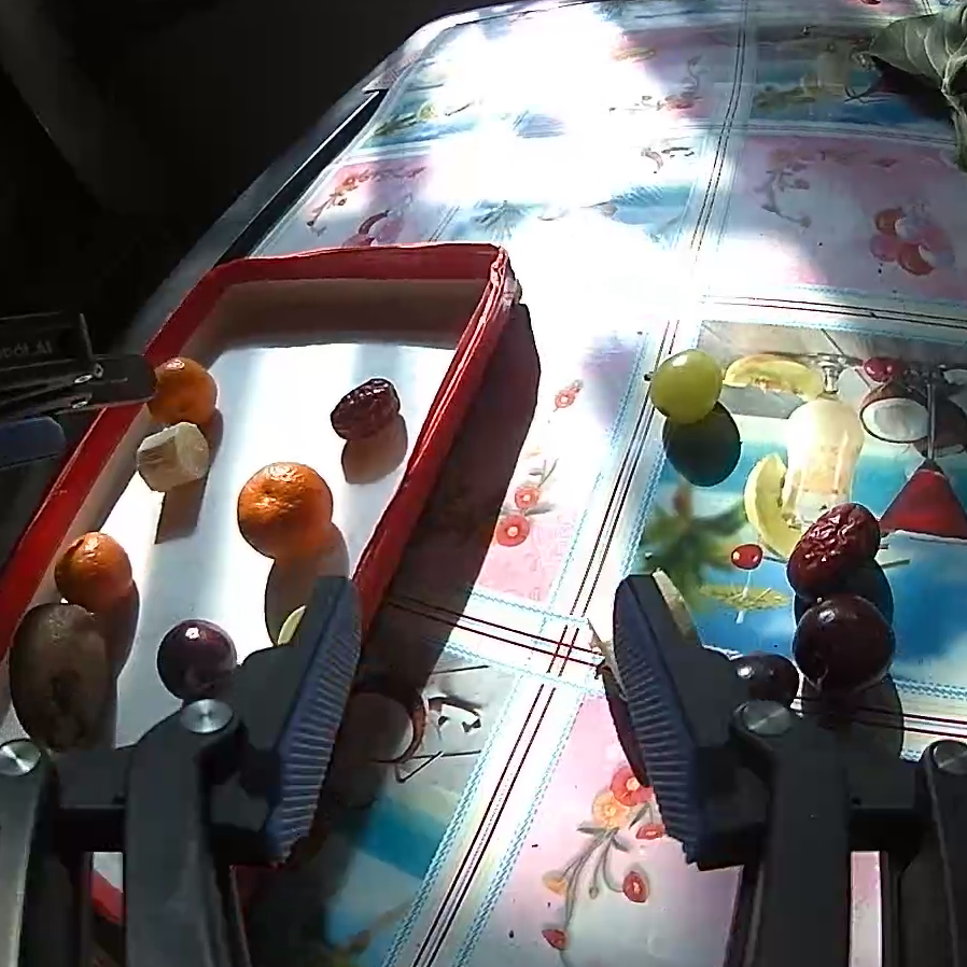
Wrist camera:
Operator: If the camera pans steadily, which direction, left or right, keeps the kiwi in view the longest?
Robot: left
Operator: After spinning the image a half circle, would the kiwi lie right or left of centre?
Robot: right
Operator: With a horizontal ruler's zero at the left edge of the photo, which has the larger reading, the green grape @ 690,380 or the wrinkled dark red date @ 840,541?
Robot: the wrinkled dark red date
Operator: If the green grape @ 690,380 and the wrinkled dark red date swapped places, which one would move leftward in the picture, the wrinkled dark red date or the green grape @ 690,380?
Robot: the wrinkled dark red date
Operator: Between the tray @ 289,332 and the image centre, which has the smaller pixel x-coordinate, the object or the centre?
Robot: the object
